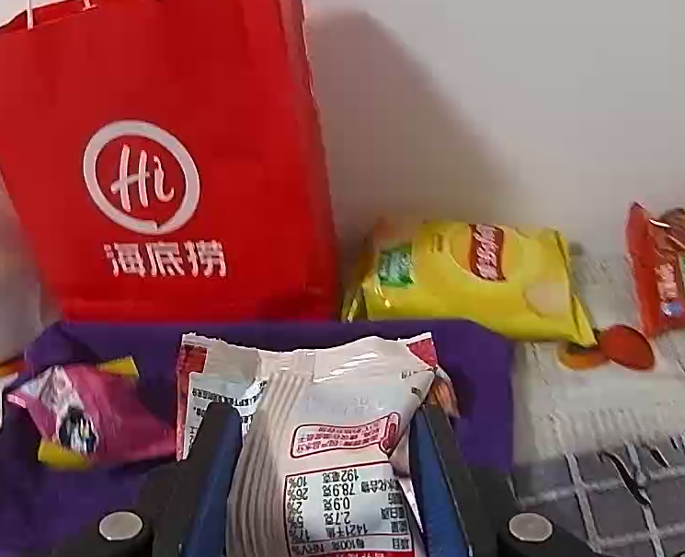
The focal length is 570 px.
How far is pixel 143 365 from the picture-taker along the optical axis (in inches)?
16.50

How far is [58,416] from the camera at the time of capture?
12.32 inches

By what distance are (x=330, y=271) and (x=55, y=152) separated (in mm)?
215

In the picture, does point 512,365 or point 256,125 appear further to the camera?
point 512,365

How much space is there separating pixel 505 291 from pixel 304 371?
30.4 centimetres

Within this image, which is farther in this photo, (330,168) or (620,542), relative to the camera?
(330,168)

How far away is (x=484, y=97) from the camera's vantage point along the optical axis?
43.6cm

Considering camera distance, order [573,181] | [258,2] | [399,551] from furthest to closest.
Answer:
[573,181] > [258,2] > [399,551]

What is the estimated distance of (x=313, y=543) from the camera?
10.3cm

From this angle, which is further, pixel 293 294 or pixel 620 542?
pixel 293 294

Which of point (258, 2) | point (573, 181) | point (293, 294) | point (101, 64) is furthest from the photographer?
point (573, 181)

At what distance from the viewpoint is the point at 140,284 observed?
16.02 inches

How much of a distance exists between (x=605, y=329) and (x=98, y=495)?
0.399 m

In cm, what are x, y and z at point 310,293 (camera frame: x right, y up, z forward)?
(-2.3, -1.0, 39.9)

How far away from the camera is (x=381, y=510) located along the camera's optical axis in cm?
10.8

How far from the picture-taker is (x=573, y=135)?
45.0 centimetres

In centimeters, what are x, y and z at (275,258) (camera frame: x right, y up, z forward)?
(-4.5, 1.4, 38.0)

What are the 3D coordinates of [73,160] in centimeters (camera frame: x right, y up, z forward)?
(-18.0, 7.9, 34.4)

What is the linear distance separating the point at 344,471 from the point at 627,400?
32.7 centimetres

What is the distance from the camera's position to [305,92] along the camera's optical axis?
1.114ft

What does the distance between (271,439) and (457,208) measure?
40.1cm

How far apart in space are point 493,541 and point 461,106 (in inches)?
16.39

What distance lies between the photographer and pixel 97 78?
0.306 meters
